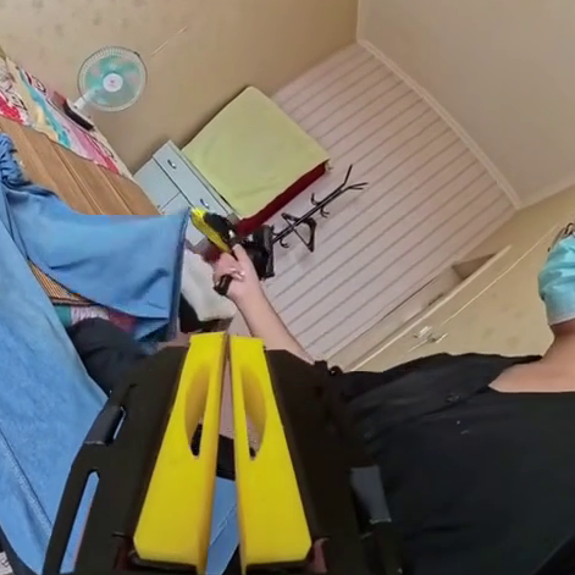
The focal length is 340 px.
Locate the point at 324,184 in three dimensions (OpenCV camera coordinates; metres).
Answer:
(0.349, -0.947, 3.155)

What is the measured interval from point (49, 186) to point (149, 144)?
6.755 ft

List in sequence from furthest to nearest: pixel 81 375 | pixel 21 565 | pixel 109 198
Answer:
pixel 109 198
pixel 81 375
pixel 21 565

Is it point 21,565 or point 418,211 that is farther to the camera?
point 418,211

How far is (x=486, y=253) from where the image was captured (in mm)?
2581

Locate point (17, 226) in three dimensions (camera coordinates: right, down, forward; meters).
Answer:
(-0.532, -0.145, 0.555)

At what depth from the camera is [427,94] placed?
3.209 meters

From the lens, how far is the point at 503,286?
160.7cm

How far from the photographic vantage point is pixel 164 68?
2.079 m

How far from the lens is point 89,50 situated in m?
1.542

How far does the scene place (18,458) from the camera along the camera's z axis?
254 mm

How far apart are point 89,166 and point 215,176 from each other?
5.394ft

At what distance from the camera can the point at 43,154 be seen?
0.918 meters

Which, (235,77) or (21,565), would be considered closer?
(21,565)

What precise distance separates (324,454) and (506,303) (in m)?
1.631

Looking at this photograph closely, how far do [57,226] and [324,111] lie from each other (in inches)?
124.50

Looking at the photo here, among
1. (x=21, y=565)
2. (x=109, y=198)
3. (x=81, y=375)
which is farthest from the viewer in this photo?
(x=109, y=198)

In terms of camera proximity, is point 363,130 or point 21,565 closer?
point 21,565

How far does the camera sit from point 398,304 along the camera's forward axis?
3.122 meters

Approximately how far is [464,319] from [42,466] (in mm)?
1729

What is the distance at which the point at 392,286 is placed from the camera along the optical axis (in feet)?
10.257

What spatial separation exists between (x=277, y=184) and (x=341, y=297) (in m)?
1.121

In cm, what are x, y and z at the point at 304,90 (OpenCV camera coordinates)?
(22.4, -199.9, 326.3)
